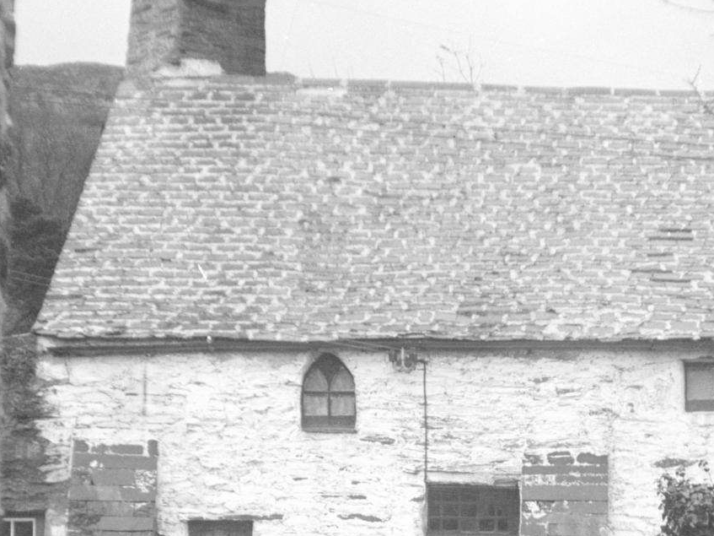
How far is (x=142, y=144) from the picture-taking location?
705 inches

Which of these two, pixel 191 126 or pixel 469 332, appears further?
pixel 191 126

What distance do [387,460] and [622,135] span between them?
544cm

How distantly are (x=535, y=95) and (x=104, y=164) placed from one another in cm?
568

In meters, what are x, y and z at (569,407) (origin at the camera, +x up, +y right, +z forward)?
(-1.57, 2.40, 15.37)

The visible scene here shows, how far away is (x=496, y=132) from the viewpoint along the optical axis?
703 inches

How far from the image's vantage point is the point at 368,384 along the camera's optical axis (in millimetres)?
15682

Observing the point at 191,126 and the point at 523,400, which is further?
the point at 191,126

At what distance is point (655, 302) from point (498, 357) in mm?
1922

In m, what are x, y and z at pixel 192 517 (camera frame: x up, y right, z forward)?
(-2.83, -1.85, 15.67)

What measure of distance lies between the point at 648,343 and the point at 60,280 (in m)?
6.89

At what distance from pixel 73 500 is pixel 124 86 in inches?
238

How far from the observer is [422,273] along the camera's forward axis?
16279 mm

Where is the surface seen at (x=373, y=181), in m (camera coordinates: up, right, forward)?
(1.08, 0.21, 17.37)

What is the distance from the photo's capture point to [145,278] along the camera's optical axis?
1643 centimetres

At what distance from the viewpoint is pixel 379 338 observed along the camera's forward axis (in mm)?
15584

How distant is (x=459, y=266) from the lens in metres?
16.4

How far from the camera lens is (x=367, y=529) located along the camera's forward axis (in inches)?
608

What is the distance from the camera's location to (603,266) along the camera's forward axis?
16.1 meters

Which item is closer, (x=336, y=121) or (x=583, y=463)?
(x=583, y=463)

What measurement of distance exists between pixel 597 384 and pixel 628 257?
175 centimetres
